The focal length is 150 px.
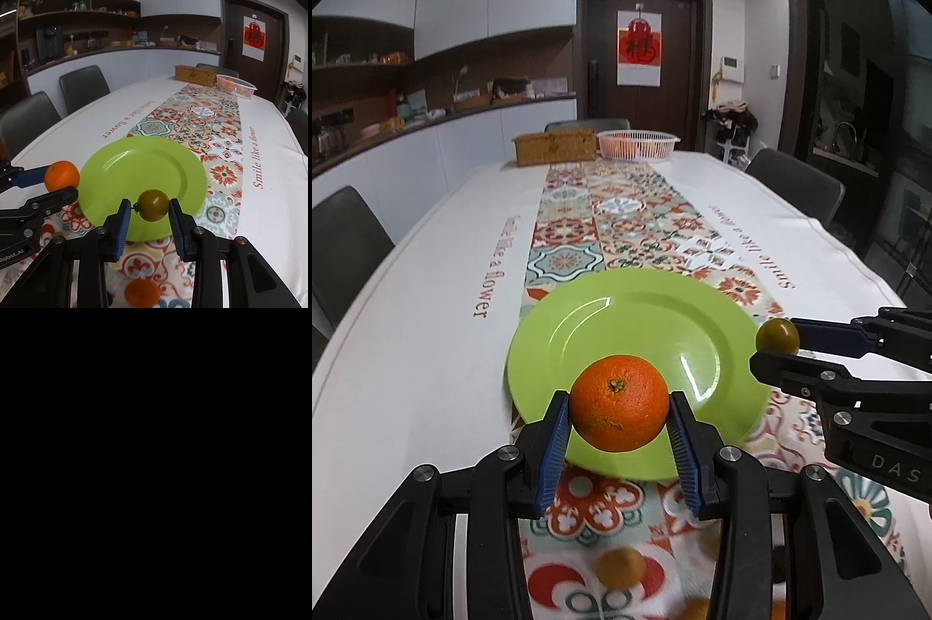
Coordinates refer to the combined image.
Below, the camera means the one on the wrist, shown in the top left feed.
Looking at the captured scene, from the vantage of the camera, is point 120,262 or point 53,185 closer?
point 53,185

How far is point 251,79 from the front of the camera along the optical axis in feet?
5.190

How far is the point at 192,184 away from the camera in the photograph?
22.7 centimetres

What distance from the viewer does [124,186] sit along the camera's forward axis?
0.781 feet

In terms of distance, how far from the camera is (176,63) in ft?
5.197

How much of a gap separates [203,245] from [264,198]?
0.246 m

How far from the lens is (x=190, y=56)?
4.797ft

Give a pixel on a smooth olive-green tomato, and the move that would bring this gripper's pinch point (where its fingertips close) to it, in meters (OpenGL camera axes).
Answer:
[153,205], offset (0.003, 0.004, 0.015)

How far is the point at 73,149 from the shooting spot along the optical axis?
0.326 m

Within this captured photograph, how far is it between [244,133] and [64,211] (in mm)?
489

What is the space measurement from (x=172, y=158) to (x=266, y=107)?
738 mm

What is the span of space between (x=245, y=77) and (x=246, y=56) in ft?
1.146

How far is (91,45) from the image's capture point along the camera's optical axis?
1138mm

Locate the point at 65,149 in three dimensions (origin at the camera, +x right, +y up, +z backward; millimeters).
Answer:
(-227, 14, -328)

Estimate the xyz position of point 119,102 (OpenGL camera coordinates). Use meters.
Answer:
(-0.135, 0.206, -0.546)

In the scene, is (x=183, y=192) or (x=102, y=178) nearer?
(x=183, y=192)

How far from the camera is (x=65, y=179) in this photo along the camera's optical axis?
121mm

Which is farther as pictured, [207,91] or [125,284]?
[207,91]
